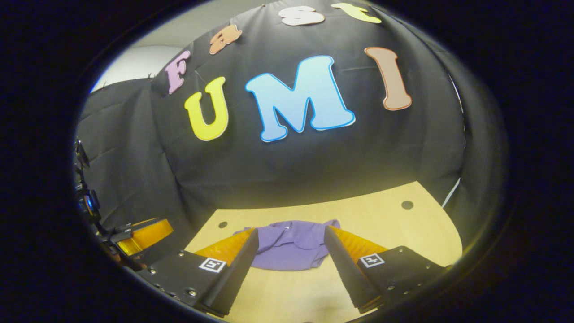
hey which is further back, pixel (296, 174) or pixel (282, 80)
[A] pixel (296, 174) [B] pixel (282, 80)
Answer: [A]
Looking at this photo, what's the depth of pixel (187, 230)?
[A] 123.9 centimeters [B] 80.5 centimeters
Answer: [B]
For this image, determine the depth of pixel (350, 86).
[A] 41.7 centimeters [B] 24.9 centimeters [C] 116.9 centimeters [D] 69.8 centimeters
Answer: [A]
Estimate how far from the lens pixel (369, 240) is.
[A] 80.6 centimeters [B] 55.1 centimeters [C] 37.7 centimeters
Answer: [C]
How far is pixel (304, 71) from me, looking through this camera?
[A] 87.7 centimeters [B] 183.2 centimeters [C] 41.9 centimeters
Answer: [C]
What is the depth value of pixel (373, 195)?
[A] 59.7 centimeters [B] 98.2 centimeters
Answer: [A]
